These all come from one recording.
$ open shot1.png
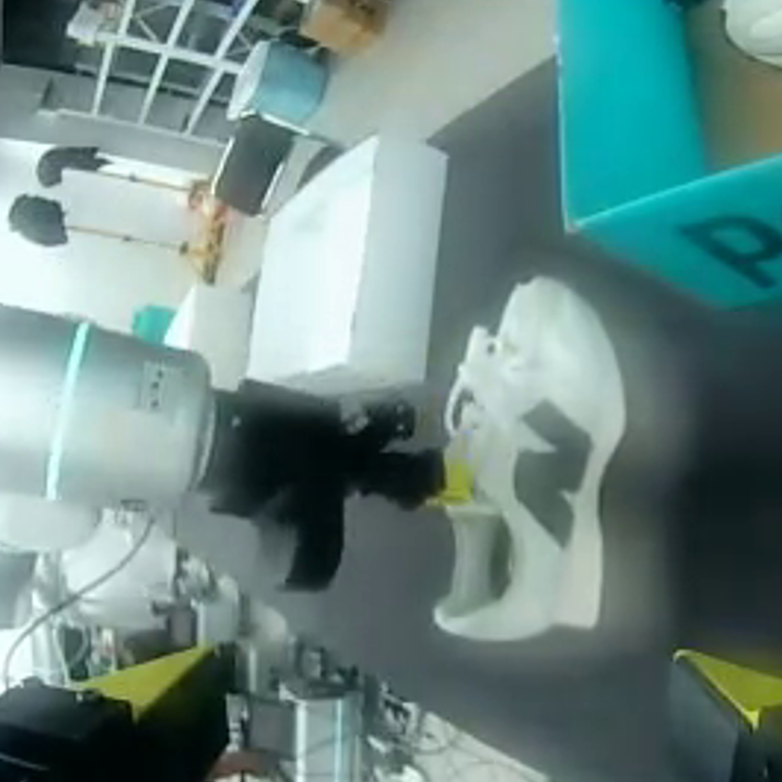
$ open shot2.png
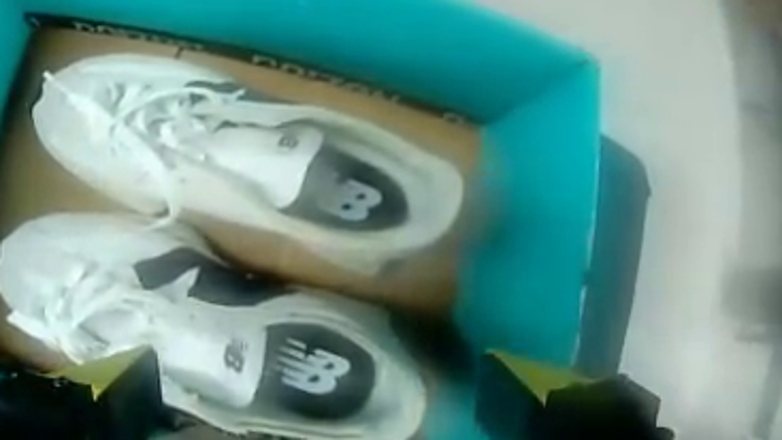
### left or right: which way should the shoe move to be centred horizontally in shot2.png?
right

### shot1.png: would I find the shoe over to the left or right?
right

